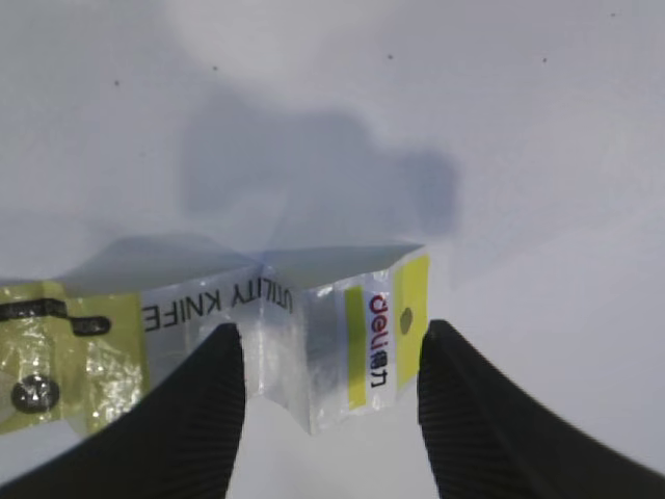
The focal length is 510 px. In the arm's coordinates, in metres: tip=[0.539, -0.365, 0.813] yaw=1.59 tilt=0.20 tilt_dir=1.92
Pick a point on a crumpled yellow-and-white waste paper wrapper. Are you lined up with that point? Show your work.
Crumpled yellow-and-white waste paper wrapper: pixel (313, 333)
Going straight down, the gripper lands at: (328, 334)
Error right in the picture ≈ -0.004 m
Error up in the picture ≈ 0.000 m
Picture right, in the arm's axes = (cos(yaw), sin(yaw)) = (cos(1.59), sin(1.59)) = (-0.019, 1.000)
Picture up, in the arm's axes = (-sin(yaw), cos(yaw)) = (-1.000, -0.019)
Move = error right × picture right + error up × picture up = -0.004 × (-0.019, 1.000) + 0.000 × (-1.000, -0.019) = (0.000, -0.004) m
Goal = tip + move = (0.539, -0.365) + (0.000, -0.004) = (0.539, -0.369) m
Distance to move = √(0.000² + (-0.004)²) = 0.004 m
Lined up (within 0.02 m)? 0.004 < 0.02, so yes
